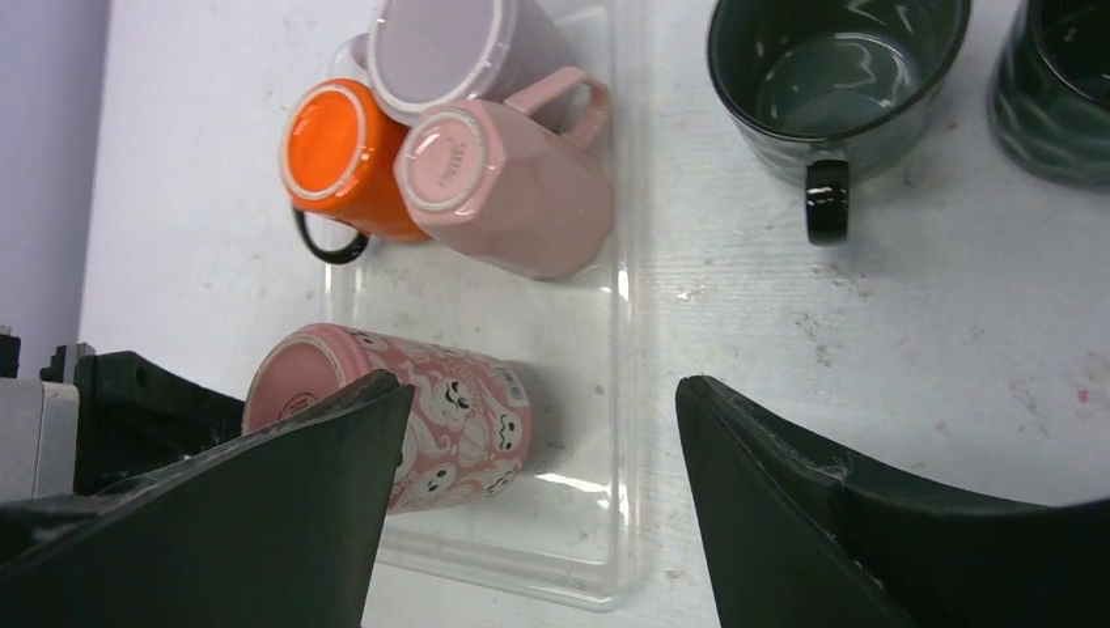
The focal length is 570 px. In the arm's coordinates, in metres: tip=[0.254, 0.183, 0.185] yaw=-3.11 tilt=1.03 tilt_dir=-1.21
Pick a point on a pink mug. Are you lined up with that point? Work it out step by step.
Pink mug: at (507, 190)
Going straight down, the gripper lands at: (701, 368)
Offset right in the image: about -0.062 m
Offset up in the image: about 0.081 m
Image right, in the arm's axes = (cos(yaw), sin(yaw)) = (cos(-3.11), sin(-3.11)) = (-1.000, -0.032)
Image up, in the arm's axes = (-sin(yaw), cos(yaw)) = (0.032, -1.000)
Move = offset right * image right + offset up * image up = -0.062 * (-1.000, -0.032) + 0.081 * (0.032, -1.000) = (0.065, -0.079) m
New position = tip + move = (0.254, 0.183) + (0.065, -0.079) = (0.319, 0.104) m
Length of the move = sqrt(0.065^2 + (-0.079)^2) = 0.102 m
Lined up (within 0.02 m)? 0.102 >= 0.02, so no
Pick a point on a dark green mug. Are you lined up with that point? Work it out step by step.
Dark green mug: at (1050, 94)
Going straight down, the gripper lands at: (701, 368)
Offset right in the image: about 0.137 m
Offset up in the image: about 0.097 m
Image right, in the arm's axes = (cos(yaw), sin(yaw)) = (cos(-3.11), sin(-3.11)) = (-1.000, -0.032)
Image up, in the arm's axes = (-sin(yaw), cos(yaw)) = (0.032, -1.000)
Move = offset right * image right + offset up * image up = 0.137 * (-1.000, -0.032) + 0.097 * (0.032, -1.000) = (-0.134, -0.101) m
New position = tip + move = (0.254, 0.183) + (-0.134, -0.101) = (0.120, 0.082) m
Length of the move = sqrt((-0.134)^2 + (-0.101)^2) = 0.168 m
Lined up (within 0.02 m)? 0.168 >= 0.02, so no
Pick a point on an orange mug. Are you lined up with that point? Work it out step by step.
Orange mug: at (340, 138)
Going straight down, the gripper lands at: (701, 368)
Offset right in the image: about -0.187 m
Offset up in the image: about 0.133 m
Image right, in the arm's axes = (cos(yaw), sin(yaw)) = (cos(-3.11), sin(-3.11)) = (-1.000, -0.032)
Image up, in the arm's axes = (-sin(yaw), cos(yaw)) = (0.032, -1.000)
Move = offset right * image right + offset up * image up = -0.187 * (-1.000, -0.032) + 0.133 * (0.032, -1.000) = (0.191, -0.127) m
New position = tip + move = (0.254, 0.183) + (0.191, -0.127) = (0.445, 0.056) m
Length of the move = sqrt(0.191^2 + (-0.127)^2) = 0.229 m
Lined up (within 0.02 m)? 0.229 >= 0.02, so no
